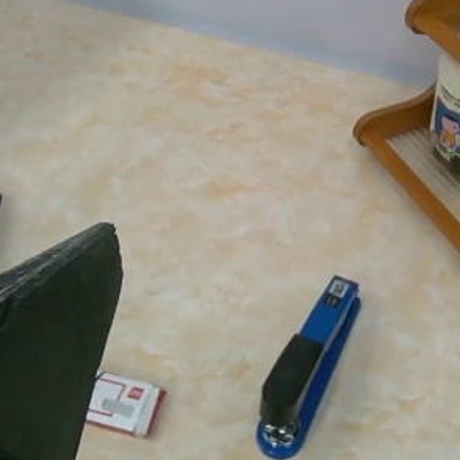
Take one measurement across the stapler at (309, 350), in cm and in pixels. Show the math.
Real span ~ 14.9 cm
Opposite edges: (267, 454), (340, 277)
Span in the image = sqrt((340 - 267)**2 + (454 - 277)**2) = 191 px
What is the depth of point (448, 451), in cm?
46.1
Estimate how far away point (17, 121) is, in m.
0.732
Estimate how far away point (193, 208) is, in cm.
63.4
